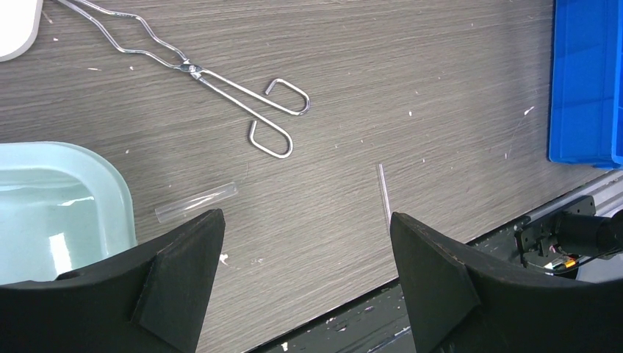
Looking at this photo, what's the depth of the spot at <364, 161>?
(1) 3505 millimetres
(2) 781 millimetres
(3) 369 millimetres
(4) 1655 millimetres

(3) 369 millimetres

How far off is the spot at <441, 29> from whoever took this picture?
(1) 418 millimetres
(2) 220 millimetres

(1) 418 millimetres

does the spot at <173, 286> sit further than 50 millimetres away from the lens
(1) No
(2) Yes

(2) Yes

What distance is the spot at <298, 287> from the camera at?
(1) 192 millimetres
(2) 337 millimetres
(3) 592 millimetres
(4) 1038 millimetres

(2) 337 millimetres

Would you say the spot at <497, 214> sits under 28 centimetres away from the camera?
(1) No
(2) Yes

(1) No

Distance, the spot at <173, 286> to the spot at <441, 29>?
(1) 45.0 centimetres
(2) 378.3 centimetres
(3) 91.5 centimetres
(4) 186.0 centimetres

(1) 45.0 centimetres

